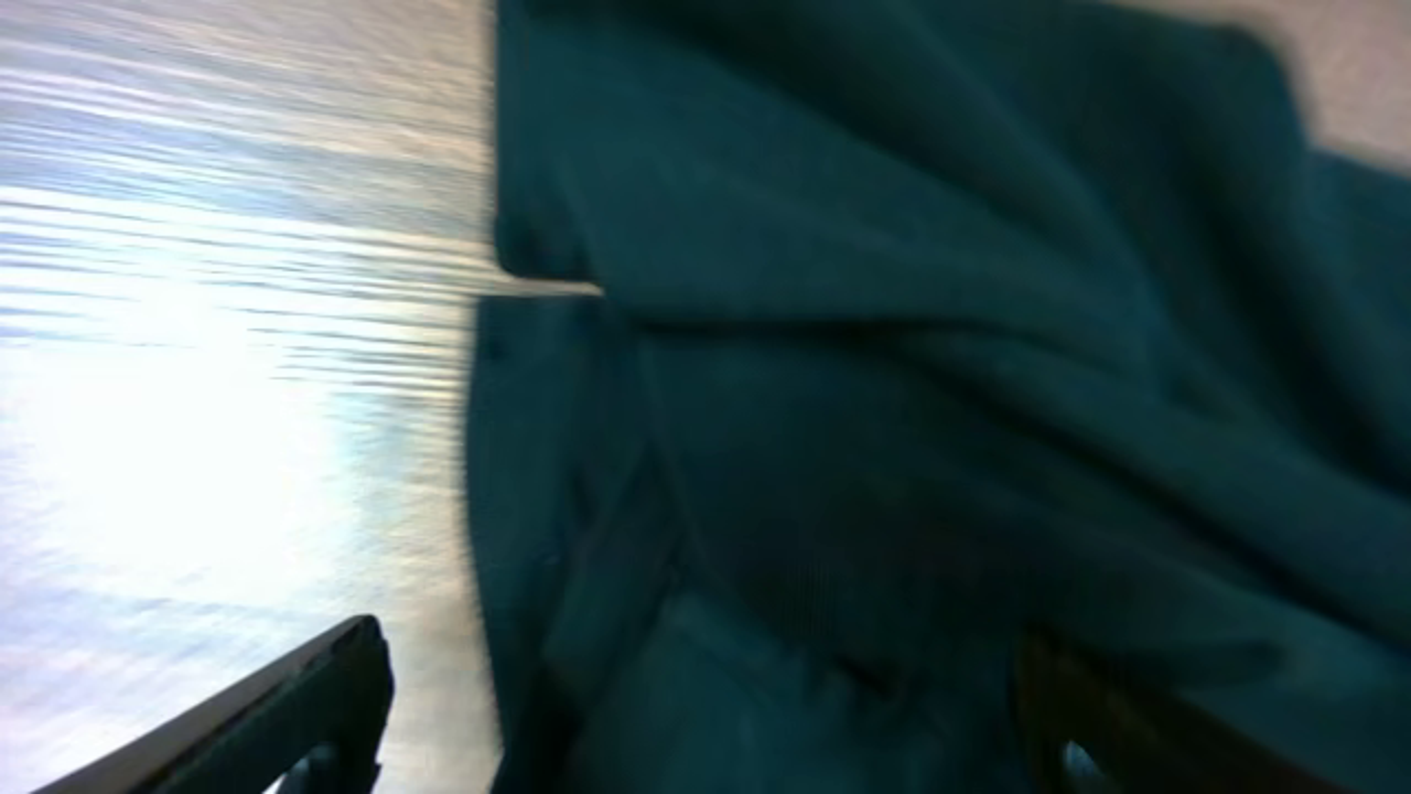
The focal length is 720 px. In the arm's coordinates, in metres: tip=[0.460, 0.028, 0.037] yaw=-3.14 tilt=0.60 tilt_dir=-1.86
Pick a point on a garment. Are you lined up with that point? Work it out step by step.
Garment: at (966, 393)
Where the gripper would land if it went straight down: (651, 592)
Error right in the image ≈ 0.070 m
Error up in the image ≈ 0.043 m
Image right, in the arm's axes = (cos(yaw), sin(yaw)) = (cos(-3.14), sin(-3.14)) = (-1.000, -0.002)
Image up, in the arm's axes = (-sin(yaw), cos(yaw)) = (0.002, -1.000)
Move = error right × image right + error up × image up = 0.070 × (-1.000, -0.002) + 0.043 × (0.002, -1.000) = (-0.070, -0.043) m
Goal = tip + move = (0.460, 0.028) + (-0.070, -0.043) = (0.390, -0.015) m
Distance to move = √((-0.070)² + (-0.043)²) = 0.082 m
Lined up (within 0.02 m)? 0.082 ≥ 0.02, so no
